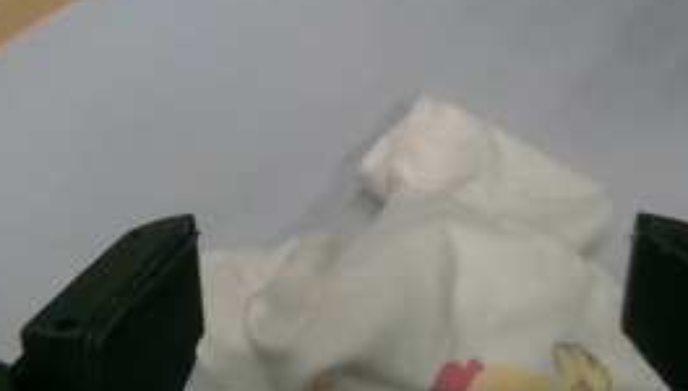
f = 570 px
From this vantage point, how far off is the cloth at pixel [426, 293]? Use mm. about 188 mm
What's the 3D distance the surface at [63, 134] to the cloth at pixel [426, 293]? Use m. about 0.230 m
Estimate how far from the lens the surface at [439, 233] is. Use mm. about 199 mm
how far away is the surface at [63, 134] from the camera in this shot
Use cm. about 31.2 cm
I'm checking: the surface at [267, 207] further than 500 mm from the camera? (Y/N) N
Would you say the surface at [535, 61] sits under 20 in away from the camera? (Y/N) Y
